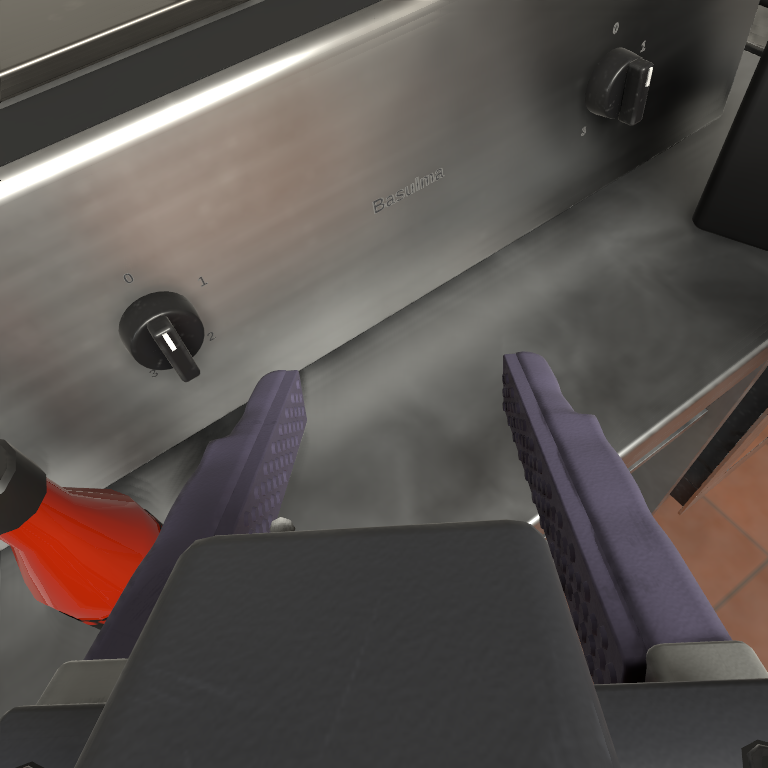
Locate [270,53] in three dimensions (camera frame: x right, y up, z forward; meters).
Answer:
(-0.043, 0.125, 0.224)

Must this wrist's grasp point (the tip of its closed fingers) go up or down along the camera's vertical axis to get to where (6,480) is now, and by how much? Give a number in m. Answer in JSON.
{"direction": "down", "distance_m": 0.025}

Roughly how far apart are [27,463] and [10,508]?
1.3 centimetres

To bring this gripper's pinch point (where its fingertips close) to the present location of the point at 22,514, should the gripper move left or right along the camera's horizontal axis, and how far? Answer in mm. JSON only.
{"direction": "left", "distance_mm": 108}

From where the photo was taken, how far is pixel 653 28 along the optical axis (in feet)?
1.07

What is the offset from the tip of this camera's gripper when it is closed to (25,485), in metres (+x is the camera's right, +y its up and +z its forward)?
(-0.106, -0.027, -0.002)

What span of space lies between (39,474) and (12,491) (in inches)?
0.50

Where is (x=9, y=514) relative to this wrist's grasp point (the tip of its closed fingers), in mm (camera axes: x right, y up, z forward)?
(-109, -35, -4)

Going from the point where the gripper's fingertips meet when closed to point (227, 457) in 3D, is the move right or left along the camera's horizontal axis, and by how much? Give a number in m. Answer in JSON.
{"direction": "left", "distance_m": 0.038}

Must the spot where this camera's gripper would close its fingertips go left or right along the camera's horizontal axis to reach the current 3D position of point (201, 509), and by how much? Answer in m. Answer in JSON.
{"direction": "left", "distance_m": 0.039}

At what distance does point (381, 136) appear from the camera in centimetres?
26.9

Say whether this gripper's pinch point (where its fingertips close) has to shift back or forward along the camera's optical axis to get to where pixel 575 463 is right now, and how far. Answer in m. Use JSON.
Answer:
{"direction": "back", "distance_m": 0.058}

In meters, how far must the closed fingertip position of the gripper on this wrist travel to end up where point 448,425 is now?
0.16

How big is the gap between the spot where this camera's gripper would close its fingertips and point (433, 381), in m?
0.17

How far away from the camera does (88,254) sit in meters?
0.23

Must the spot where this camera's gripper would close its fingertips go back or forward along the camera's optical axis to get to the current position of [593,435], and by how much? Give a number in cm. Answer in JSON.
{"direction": "back", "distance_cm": 4.9}

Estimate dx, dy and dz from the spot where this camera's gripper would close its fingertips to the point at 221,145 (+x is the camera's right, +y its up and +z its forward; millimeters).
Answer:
(-68, 93, 61)

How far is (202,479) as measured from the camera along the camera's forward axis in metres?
0.12

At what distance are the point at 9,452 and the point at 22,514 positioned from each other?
1.8 centimetres

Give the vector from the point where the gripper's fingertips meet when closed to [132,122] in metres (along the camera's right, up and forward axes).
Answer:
(-0.094, 0.093, 0.040)
